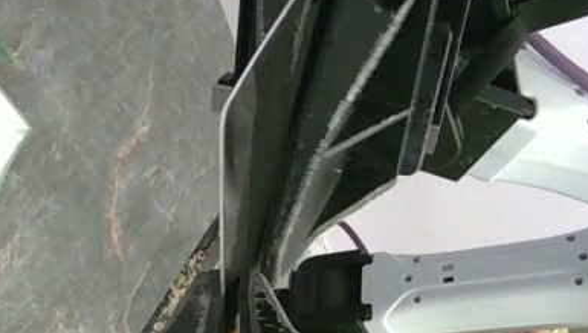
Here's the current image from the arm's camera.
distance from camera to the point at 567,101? about 344 mm
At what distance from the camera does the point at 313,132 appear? about 167 mm
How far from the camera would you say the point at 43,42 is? about 440 mm
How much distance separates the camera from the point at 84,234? about 443 mm
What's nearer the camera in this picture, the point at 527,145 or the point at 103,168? the point at 527,145
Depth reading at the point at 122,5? about 543 mm
